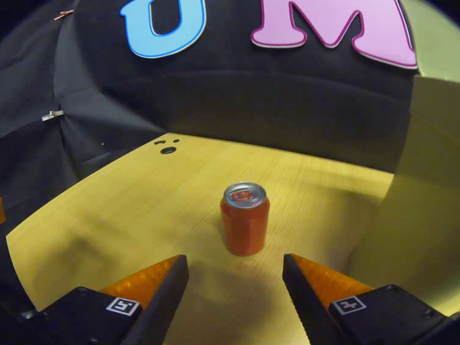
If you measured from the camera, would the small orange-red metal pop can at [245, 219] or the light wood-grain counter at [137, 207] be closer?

the small orange-red metal pop can

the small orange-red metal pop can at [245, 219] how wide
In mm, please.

60 mm

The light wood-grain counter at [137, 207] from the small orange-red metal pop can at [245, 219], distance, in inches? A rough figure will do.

11 in

